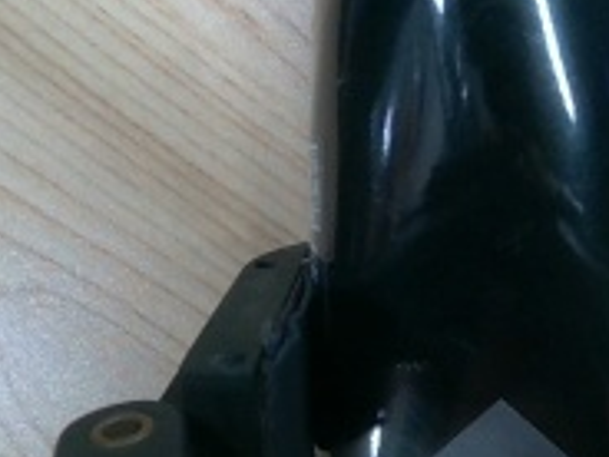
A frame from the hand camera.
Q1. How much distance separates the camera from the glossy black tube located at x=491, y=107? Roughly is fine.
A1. It's roughly 0.07 meters from the lens.

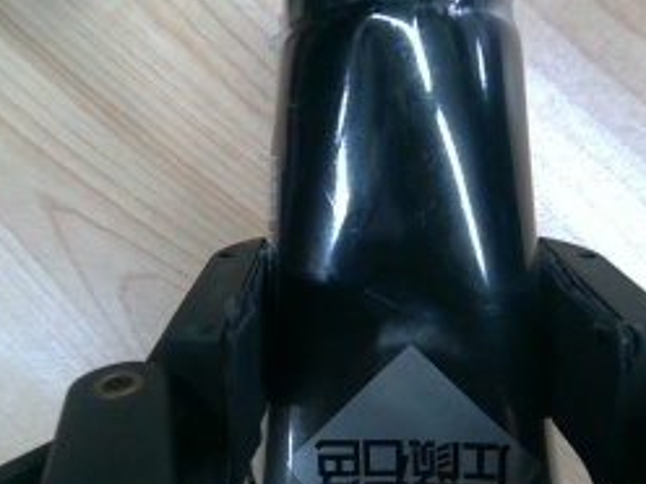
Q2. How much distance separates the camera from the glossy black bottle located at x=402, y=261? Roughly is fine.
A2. It's roughly 0.08 meters from the lens.

